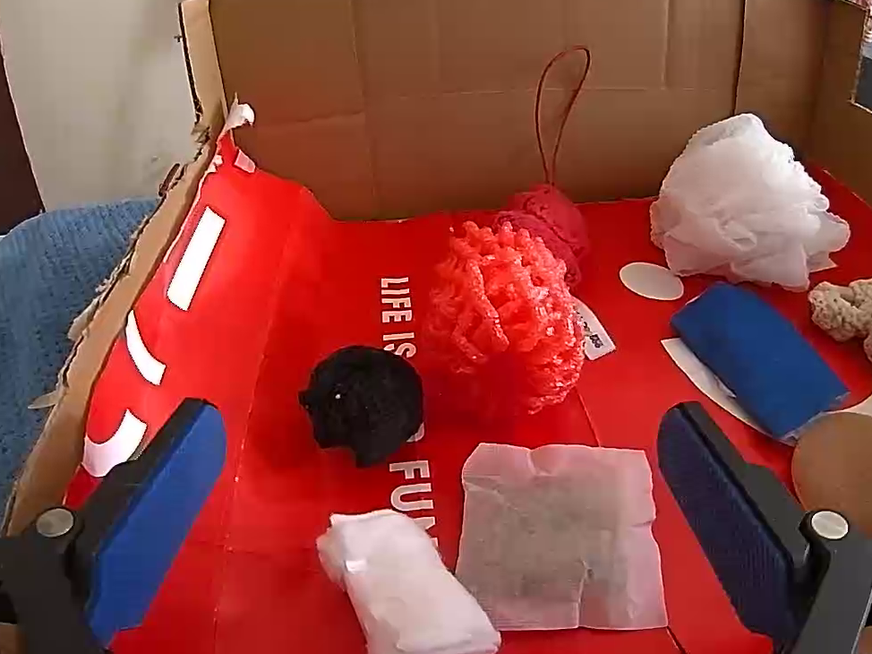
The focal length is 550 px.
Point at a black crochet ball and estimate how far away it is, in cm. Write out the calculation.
Location: (361, 397)
Edge pixels: (311, 377), (417, 431)
Apparent size = √((417 − 311)² + (431 − 377)²) = 119 px
Real size ≈ 3.6 cm
Depth = focal length × real size ÷ apparent size = 550 × 3.6 ÷ 119 = 16.6 cm
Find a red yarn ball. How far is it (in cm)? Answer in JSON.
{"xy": [500, 328], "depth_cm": 14.6}
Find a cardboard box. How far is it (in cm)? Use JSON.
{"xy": [390, 77], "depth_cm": 26.1}
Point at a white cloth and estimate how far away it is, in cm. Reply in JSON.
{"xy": [425, 627], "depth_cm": 10.1}
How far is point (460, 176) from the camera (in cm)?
29.2
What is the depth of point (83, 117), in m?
1.177
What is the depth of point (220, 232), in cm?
22.4
